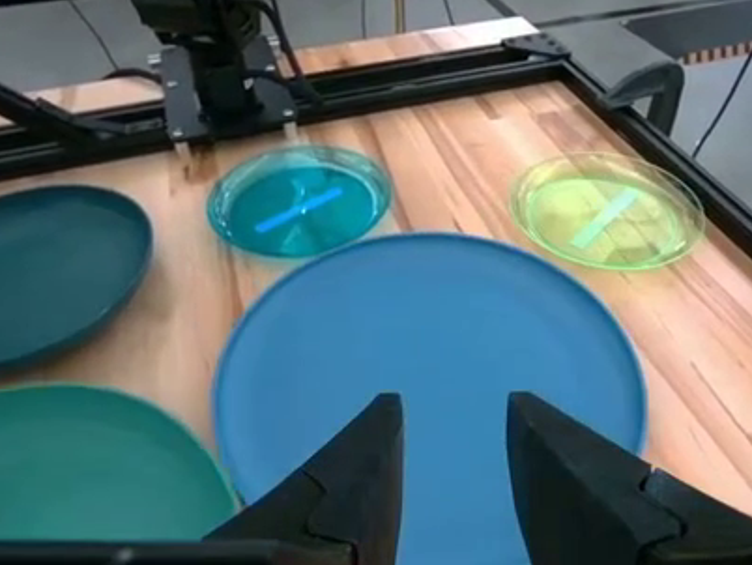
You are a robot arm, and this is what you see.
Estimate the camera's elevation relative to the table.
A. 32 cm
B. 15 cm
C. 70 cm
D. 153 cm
A
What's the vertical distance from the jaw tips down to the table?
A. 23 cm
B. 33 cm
A
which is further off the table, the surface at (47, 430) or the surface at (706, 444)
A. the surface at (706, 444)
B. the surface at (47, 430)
B
